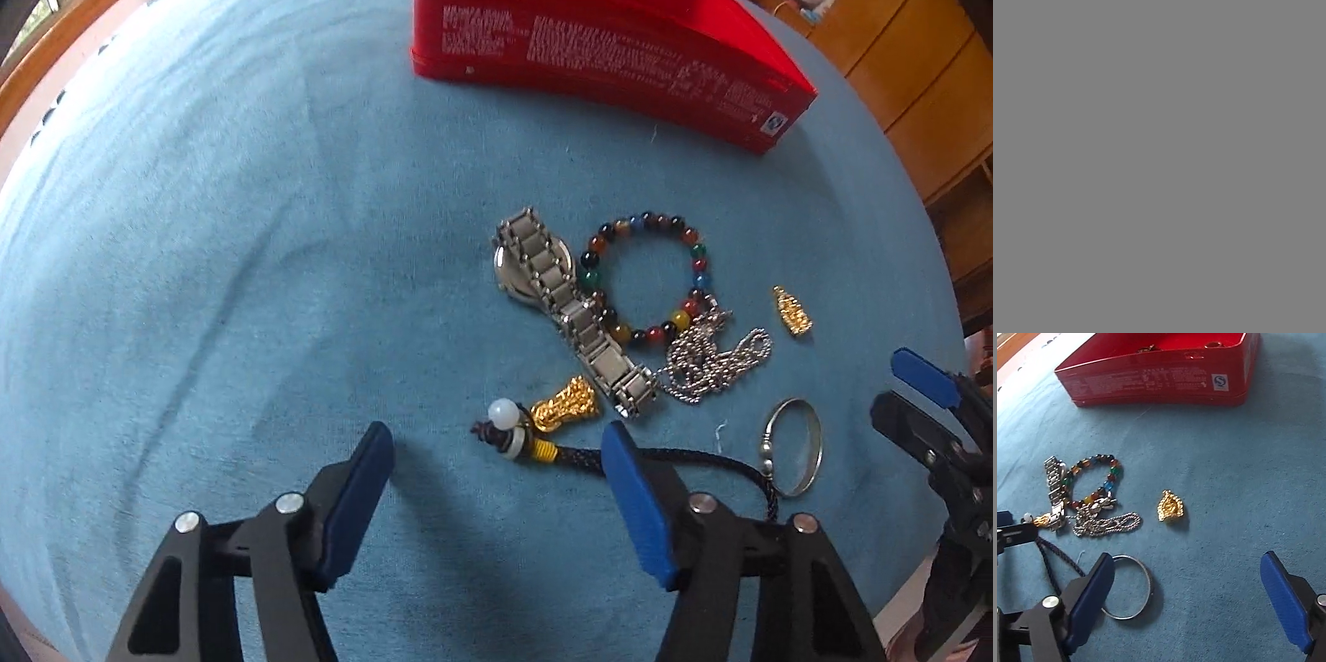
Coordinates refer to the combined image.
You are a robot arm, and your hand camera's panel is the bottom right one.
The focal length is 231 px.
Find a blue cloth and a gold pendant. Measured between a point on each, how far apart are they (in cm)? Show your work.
Blue cloth: pixel (1318, 470), depth ≈ 16.8 cm
Gold pendant: pixel (1171, 508), depth ≈ 17.7 cm
Difference in the image plane ≈ 12.5 cm
Depth difference = 17.7 − 16.8 = 0.9 cm
Total distance = √(difference in the image plane² + depth difference²) = √(12.5² + 0.9²) = 12.5 cm
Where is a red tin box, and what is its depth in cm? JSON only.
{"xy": [1158, 384], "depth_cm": 22.4}
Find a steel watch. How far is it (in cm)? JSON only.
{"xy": [1055, 481], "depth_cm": 21.8}
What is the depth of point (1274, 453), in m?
0.185
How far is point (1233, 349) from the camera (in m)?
0.167
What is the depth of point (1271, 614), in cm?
12.9
